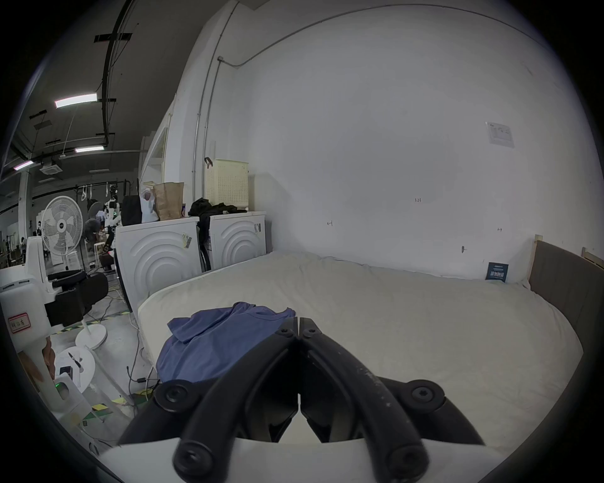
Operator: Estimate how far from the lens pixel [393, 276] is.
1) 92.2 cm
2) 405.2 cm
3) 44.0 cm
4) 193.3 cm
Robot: 1
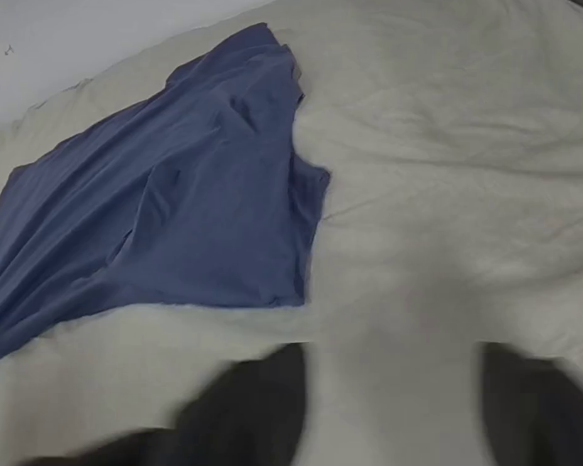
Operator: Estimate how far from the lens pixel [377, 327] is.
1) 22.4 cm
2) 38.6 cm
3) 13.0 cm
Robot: 1
